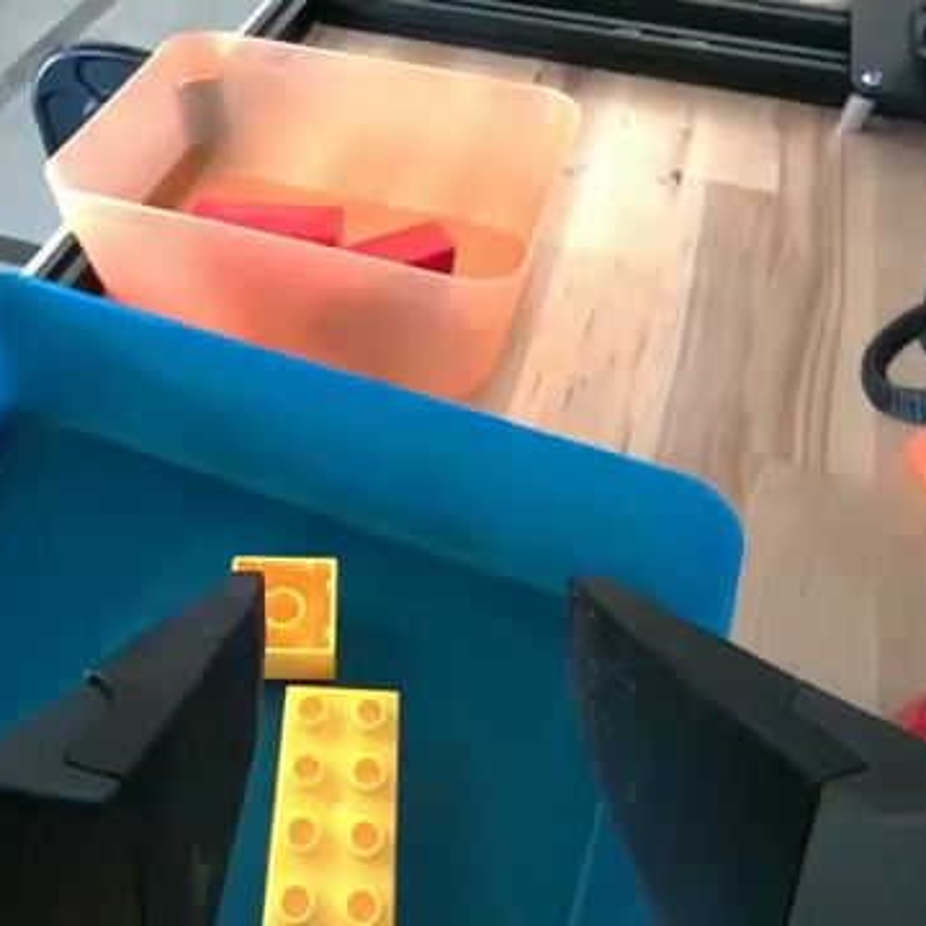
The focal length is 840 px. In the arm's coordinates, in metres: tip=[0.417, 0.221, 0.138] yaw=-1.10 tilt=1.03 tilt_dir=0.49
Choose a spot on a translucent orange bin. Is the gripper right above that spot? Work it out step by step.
Translucent orange bin: at (253, 119)
Spot straight below the gripper: (413, 883)
Gap right in the image ~ -0.063 m
Gap up in the image ~ 0.322 m
Image right, in the arm's axes = (cos(yaw), sin(yaw)) = (cos(-1.10), sin(-1.10)) = (0.454, -0.891)
Image up, in the arm's axes = (-sin(yaw), cos(yaw)) = (0.891, 0.454)
Move = gap right * image right + gap up * image up = -0.063 * (0.454, -0.891) + 0.322 * (0.891, 0.454) = (0.258, 0.202) m
New position = tip + move = (0.417, 0.221) + (0.258, 0.202) = (0.675, 0.423) m
Distance to move = sqrt(0.258**2 + 0.202**2) = 0.328 m
Lined up (within 0.02 m)? 0.328 >= 0.02, so no
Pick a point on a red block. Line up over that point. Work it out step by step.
Red block: at (417, 245)
Spot straight below the gripper: (413, 883)
Gap right in the image ~ 0.011 m
Gap up in the image ~ 0.226 m
Image right, in the arm's axes = (cos(yaw), sin(yaw)) = (cos(-1.10), sin(-1.10)) = (0.454, -0.891)
Image up, in the arm's axes = (-sin(yaw), cos(yaw)) = (0.891, 0.454)
Move = gap right * image right + gap up * image up = 0.011 * (0.454, -0.891) + 0.226 * (0.891, 0.454) = (0.206, 0.093) m
New position = tip + move = (0.417, 0.221) + (0.206, 0.093) = (0.623, 0.314) m
Distance to move = sqrt(0.206**2 + 0.093**2) = 0.226 m
Lined up before moving (within 0.02 m)? 0.226 >= 0.02, so no
